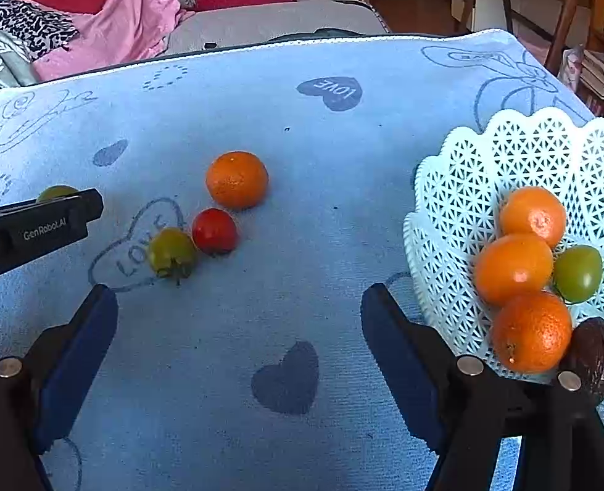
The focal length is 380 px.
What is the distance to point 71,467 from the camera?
0.135 meters

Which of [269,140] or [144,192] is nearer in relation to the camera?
[144,192]

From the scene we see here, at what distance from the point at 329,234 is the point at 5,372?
0.620 feet

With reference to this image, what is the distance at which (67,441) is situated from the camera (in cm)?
14.3

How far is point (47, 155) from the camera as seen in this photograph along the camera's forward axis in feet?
0.983

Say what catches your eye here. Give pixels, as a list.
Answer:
- dark fruit [595, 351]
- green tomato [56, 193]

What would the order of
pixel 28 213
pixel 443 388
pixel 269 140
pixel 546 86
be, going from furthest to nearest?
pixel 546 86
pixel 269 140
pixel 28 213
pixel 443 388

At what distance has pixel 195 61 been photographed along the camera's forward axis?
438 mm

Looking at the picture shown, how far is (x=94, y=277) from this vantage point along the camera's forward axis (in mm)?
211

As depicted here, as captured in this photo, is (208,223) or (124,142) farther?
(124,142)

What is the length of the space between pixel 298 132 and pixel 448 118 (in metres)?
0.130

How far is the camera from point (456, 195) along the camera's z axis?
0.650ft

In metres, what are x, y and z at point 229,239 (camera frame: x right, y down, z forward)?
(-0.041, -0.003, 0.215)

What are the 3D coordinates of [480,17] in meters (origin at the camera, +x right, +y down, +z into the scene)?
(1.349, -1.516, 2.126)

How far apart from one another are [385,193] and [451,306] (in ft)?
0.346

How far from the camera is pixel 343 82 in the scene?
14.14 inches

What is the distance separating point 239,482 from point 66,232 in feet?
0.427

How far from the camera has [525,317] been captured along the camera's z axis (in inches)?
5.51
